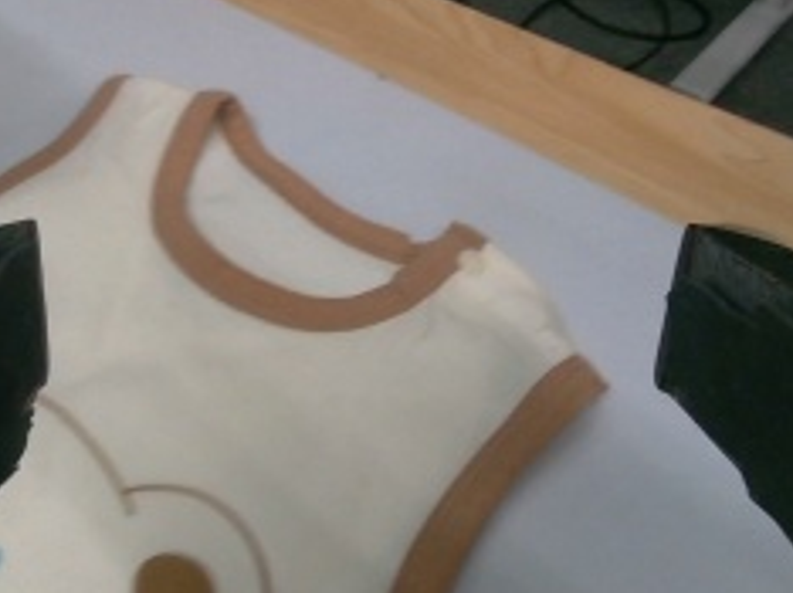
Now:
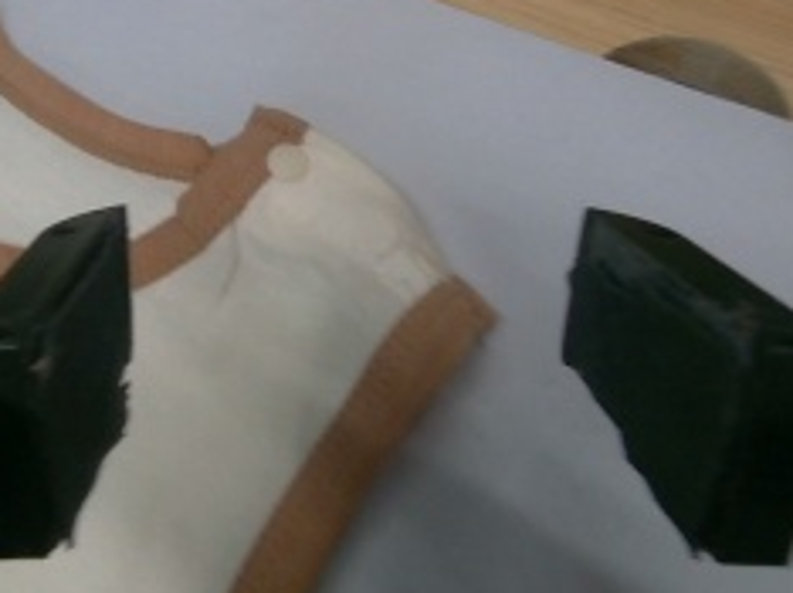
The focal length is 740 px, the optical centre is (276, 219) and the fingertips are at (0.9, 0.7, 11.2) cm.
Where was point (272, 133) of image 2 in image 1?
[462, 241]
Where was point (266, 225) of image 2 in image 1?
[454, 300]
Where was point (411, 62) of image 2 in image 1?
[554, 210]
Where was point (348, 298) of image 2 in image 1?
[512, 354]
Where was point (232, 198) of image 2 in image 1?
[432, 278]
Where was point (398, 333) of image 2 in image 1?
[545, 381]
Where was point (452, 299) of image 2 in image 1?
[580, 368]
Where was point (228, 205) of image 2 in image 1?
[429, 282]
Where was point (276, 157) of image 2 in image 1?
[464, 257]
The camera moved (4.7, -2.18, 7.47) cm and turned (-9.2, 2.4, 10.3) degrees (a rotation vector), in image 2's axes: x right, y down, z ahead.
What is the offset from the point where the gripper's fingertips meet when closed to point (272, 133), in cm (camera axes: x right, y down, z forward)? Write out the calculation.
Match in image 1: (462, 241)
Lens distortion: small
Without the rotation = (462, 241) rotated by (9.2, -2.4, -10.3) degrees = (422, 92)
Disparity in x = 422 - 272 = 150 px
Pixels from centre = 422 - 276 = 146 px
Depth = (focal length · move right - pixels from centre · move ahead) / disparity = (740 · 4.7 - 146 · 7.47) / 150 = (3478 - 1090.62) / 150 = 2387.38 / 150 = 15.9 cm
Right of the camera = (x - centre x) · depth / focal length = (272 - 276) · 15.9 / 740 = -0.1 cm
Down from the camera = (y - centre y) · depth / focal length = (133 - 219) · 15.9 / 740 = -1.8 cm
Offset = (right, down, depth) - fingertips = (-0.1, -1.8, 15.9) - (0.9, 0.7, 11.2) = (-1.0, -2.5, 4.7) cm
Is that point where the fingertips would close? no
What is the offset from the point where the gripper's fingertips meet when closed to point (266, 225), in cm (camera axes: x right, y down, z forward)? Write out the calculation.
Match in image 1: (454, 300)
Lens distortion: small
Without the rotation = (454, 300) rotated by (9.2, -2.4, -10.3) degrees = (422, 151)
Disparity in x = 422 - 266 = 156 px
Pixels from centre = 422 - 276 = 146 px
Depth = (focal length · move right - pixels from centre · move ahead) / disparity = (740 · 4.7 - 146 · 7.47) / 156 = (3478 - 1090.62) / 156 = 2387.38 / 156 = 15.3 cm
Right of the camera = (x - centre x) · depth / focal length = (266 - 276) · 15.3 / 740 = -0.2 cm
Down from the camera = (y - centre y) · depth / focal length = (225 - 219) · 15.3 / 740 = 0.1 cm
Offset = (right, down, depth) - fingertips = (-0.2, 0.1, 15.3) - (0.9, 0.7, 11.2) = (-1.1, -0.6, 4.1) cm
Is that point where the fingertips would close? no
